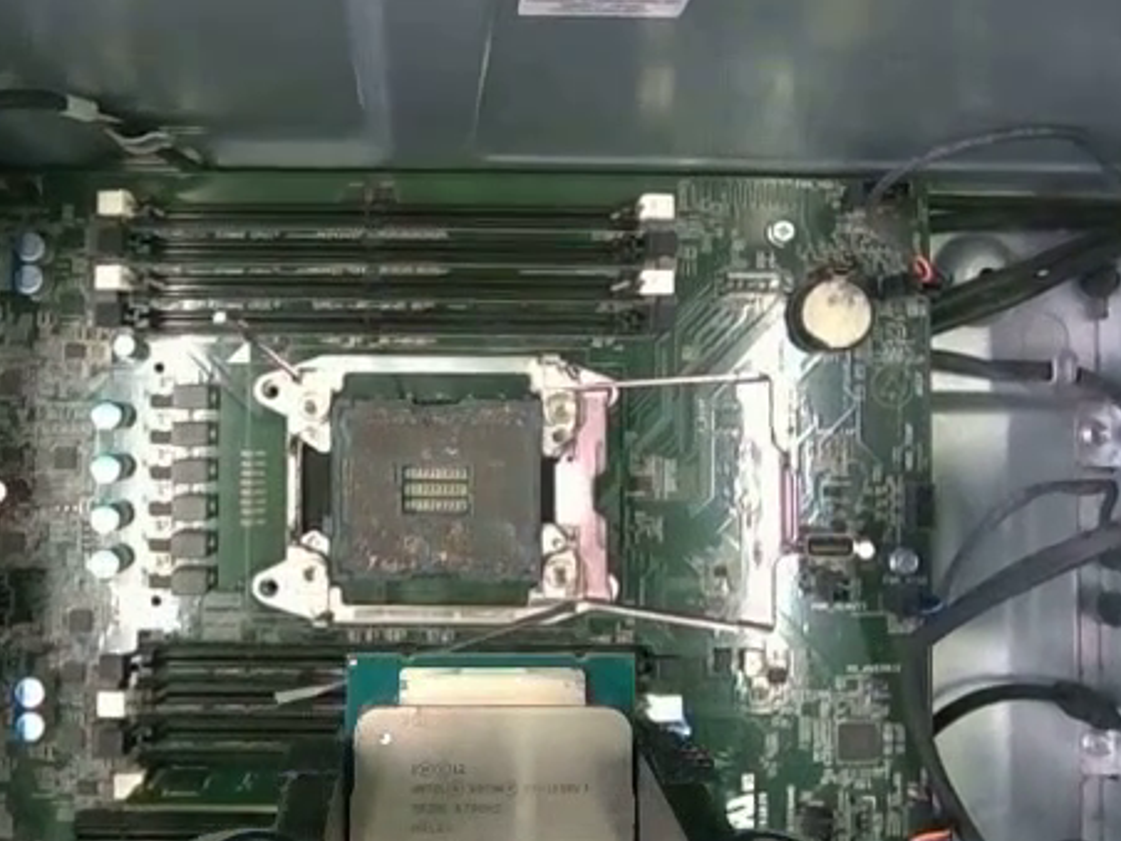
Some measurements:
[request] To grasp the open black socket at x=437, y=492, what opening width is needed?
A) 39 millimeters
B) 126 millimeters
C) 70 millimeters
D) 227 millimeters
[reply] C
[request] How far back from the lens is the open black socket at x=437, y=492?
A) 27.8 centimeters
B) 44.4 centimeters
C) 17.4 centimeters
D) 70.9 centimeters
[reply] A
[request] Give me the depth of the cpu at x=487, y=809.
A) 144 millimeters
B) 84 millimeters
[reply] A
